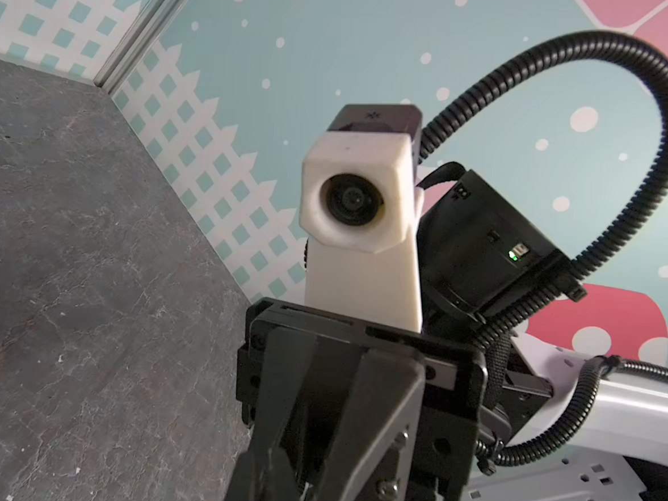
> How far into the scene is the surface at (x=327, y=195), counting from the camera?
The surface at (x=327, y=195) sits 12.9 cm from the camera.
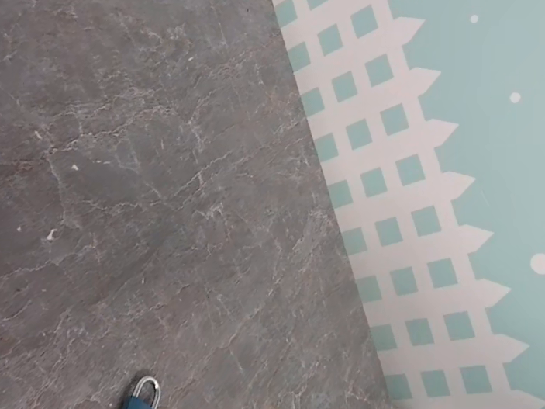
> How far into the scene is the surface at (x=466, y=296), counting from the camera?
The surface at (x=466, y=296) sits 60.9 cm from the camera.
